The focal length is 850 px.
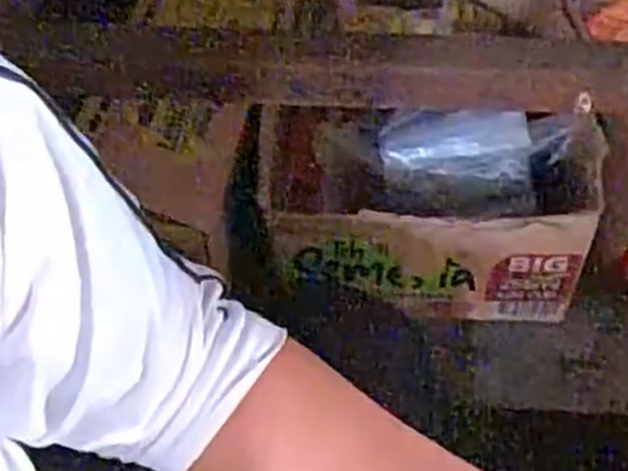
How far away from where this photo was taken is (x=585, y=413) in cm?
71.5

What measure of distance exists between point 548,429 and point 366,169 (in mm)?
262

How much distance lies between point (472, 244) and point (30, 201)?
42.5cm

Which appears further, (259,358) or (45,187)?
(259,358)

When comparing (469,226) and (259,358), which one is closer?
(259,358)

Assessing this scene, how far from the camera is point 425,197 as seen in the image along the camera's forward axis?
2.334 ft

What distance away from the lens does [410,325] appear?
696mm

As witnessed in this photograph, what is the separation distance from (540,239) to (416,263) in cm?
9.3

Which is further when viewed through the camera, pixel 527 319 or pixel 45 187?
pixel 527 319

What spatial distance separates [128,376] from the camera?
365 mm

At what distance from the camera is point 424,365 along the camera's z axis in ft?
2.300

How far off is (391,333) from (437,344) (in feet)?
0.130

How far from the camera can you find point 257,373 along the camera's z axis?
44.2 cm

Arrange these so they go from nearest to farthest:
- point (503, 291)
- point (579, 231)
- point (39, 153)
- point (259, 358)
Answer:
point (39, 153) < point (259, 358) < point (579, 231) < point (503, 291)

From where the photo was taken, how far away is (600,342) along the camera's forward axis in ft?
2.341

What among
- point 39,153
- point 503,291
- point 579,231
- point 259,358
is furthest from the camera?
point 503,291

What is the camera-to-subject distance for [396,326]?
0.694 meters

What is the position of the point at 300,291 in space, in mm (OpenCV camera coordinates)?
(-11, 44, 674)

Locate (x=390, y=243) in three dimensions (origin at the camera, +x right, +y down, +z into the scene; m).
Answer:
(0.057, 0.006, 0.640)

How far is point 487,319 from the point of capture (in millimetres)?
703

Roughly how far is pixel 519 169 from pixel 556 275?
0.090m

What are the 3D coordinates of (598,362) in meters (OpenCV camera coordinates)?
(0.235, 0.105, 0.715)

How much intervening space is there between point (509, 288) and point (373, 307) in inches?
4.21
